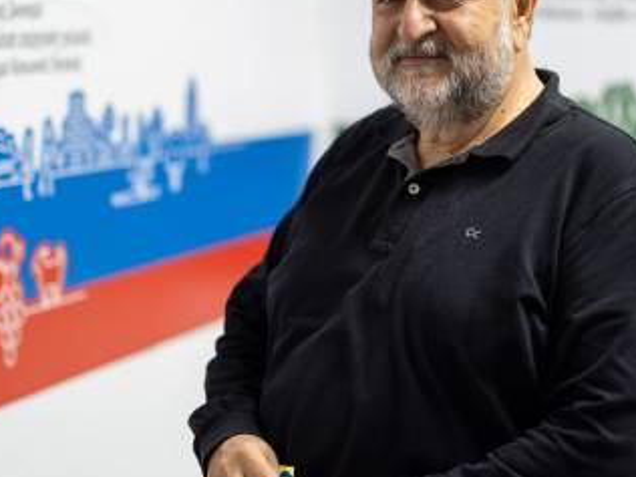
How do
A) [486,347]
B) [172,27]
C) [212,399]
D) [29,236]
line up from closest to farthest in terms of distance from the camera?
1. [486,347]
2. [212,399]
3. [29,236]
4. [172,27]

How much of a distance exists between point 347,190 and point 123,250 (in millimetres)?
1135

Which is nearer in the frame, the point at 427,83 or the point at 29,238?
the point at 427,83

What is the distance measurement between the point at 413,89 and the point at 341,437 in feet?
1.30

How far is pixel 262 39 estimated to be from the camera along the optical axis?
3495 mm

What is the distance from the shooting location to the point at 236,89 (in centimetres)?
337

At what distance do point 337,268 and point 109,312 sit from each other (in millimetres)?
1188

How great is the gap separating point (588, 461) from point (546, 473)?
0.04m

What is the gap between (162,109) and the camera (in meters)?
3.04

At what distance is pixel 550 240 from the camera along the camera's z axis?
1.61m

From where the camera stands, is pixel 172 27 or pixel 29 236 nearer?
pixel 29 236

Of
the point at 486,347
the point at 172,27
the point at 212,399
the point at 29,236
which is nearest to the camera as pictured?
the point at 486,347

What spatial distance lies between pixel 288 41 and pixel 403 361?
2087 mm

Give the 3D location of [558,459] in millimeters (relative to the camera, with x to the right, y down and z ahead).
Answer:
(240, 221, 1534)

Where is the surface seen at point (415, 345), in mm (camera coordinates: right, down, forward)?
(104, 113, 1637)

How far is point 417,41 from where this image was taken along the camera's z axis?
1720 millimetres

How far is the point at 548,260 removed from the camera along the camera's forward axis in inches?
63.1

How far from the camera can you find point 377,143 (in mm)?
1883

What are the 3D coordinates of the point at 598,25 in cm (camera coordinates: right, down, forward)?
(65, -50, 358)

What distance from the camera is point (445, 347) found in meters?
1.62

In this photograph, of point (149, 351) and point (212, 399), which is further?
point (149, 351)

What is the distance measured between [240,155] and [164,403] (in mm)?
599

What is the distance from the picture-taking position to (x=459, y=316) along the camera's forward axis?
1615mm
